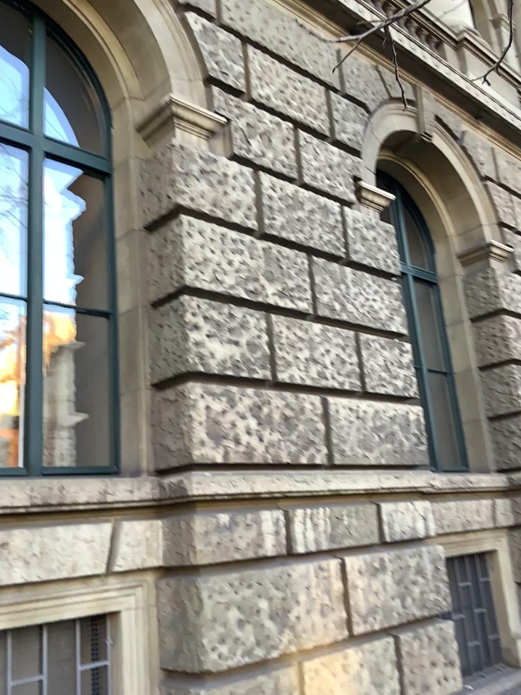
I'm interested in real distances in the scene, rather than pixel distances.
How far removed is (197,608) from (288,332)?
5.76ft

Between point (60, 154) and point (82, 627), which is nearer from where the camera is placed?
point (82, 627)

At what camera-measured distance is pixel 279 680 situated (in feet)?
11.7

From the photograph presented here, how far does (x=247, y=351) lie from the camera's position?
4009 millimetres

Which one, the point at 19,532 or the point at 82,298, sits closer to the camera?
the point at 19,532

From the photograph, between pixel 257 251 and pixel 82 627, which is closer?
pixel 82 627

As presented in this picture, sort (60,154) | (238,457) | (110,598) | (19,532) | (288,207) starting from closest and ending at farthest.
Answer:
1. (19,532)
2. (110,598)
3. (238,457)
4. (60,154)
5. (288,207)

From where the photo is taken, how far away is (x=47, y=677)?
10.6 feet

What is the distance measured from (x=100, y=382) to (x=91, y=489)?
1.43 m

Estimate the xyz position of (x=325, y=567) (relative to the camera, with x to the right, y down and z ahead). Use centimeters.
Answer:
(39, 132, 399)

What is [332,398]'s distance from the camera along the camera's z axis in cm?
444

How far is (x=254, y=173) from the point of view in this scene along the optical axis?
4464 millimetres

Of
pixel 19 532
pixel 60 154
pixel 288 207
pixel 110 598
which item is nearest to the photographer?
pixel 19 532

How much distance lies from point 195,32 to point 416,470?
11.3 feet

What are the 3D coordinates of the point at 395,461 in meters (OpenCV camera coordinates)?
(0.96, 0.81, 4.74)

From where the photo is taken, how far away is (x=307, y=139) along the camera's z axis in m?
4.96

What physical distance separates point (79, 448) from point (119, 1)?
9.89ft

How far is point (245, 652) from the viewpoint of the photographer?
11.5 feet

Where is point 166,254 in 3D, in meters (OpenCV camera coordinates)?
(-0.56, -0.55, 3.95)

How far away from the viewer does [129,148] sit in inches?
171

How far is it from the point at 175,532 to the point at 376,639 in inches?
60.5

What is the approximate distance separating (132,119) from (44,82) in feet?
1.91

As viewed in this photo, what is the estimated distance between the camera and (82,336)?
4716 millimetres
